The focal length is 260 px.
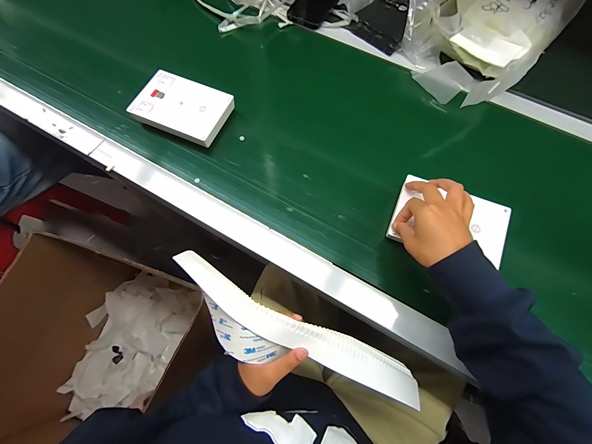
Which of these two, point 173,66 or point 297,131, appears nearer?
point 297,131

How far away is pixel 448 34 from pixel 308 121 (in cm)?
36.6

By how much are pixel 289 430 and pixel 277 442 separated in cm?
2.0

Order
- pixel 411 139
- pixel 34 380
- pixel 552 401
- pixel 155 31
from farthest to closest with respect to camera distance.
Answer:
1. pixel 155 31
2. pixel 34 380
3. pixel 411 139
4. pixel 552 401

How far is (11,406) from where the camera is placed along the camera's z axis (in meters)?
0.757

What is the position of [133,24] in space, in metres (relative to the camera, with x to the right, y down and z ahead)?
(-0.792, -0.968, 1.276)

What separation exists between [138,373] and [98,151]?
791mm

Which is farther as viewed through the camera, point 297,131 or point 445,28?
point 297,131

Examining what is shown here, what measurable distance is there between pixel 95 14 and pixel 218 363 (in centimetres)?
149.7

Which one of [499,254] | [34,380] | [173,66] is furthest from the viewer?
[173,66]

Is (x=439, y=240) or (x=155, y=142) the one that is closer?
(x=439, y=240)

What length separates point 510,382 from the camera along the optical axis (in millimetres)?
241

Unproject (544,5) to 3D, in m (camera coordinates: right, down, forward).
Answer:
(0.436, -0.380, 0.458)

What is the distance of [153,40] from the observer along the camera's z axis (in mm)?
1405

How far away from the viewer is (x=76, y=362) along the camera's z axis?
93.4 centimetres

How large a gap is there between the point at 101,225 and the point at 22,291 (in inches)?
25.09

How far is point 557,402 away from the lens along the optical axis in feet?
0.732

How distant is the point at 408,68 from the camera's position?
0.504 m

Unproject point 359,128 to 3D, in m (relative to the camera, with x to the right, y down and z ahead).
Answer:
(0.178, -0.262, 0.732)

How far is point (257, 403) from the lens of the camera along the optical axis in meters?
0.300

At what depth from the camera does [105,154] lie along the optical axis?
56.1 centimetres

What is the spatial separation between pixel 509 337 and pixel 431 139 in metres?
0.590

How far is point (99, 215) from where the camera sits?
119.0 cm
